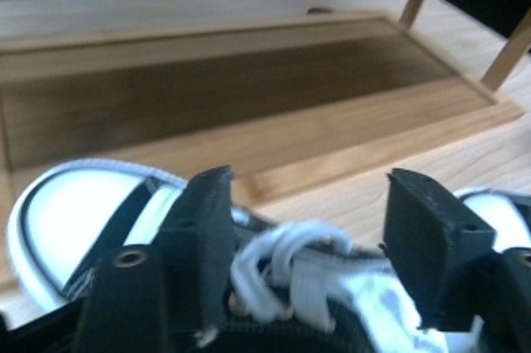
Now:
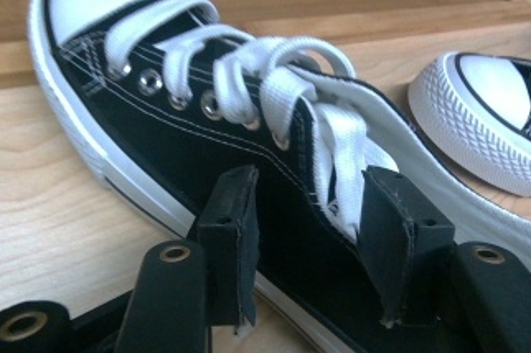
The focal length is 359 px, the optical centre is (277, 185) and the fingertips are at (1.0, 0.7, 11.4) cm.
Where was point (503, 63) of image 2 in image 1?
[502, 202]
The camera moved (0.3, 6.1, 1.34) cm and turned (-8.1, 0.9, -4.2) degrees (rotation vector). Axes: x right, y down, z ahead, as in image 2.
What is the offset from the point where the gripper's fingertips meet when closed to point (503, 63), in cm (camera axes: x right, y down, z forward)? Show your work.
In image 1: (502, 202)
Lens distortion: small
Without the rotation = (502, 202) rotated by (8.1, -0.9, 4.2) degrees = (494, 167)
Disparity in y = 167 - 63 = 104 px
Pixels from centre = 167 - 185 = -18 px
Depth = (focal length * move down - pixels from centre * move ahead) / disparity = (359 * 6.1 - (-18) * 1.34) / 104 = (2189.9 - (-24.12)) / 104 = 2214.02 / 104 = 21.3 cm
Right of the camera ~ 13.6 cm
Down from the camera ~ -7.3 cm
From the fingertips = (right, down, depth) - fingertips = (13.6, -7.3, 21.3) - (1.0, 0.7, 11.4) = (12.6, -8.0, 9.9) cm
Between the fingers? no
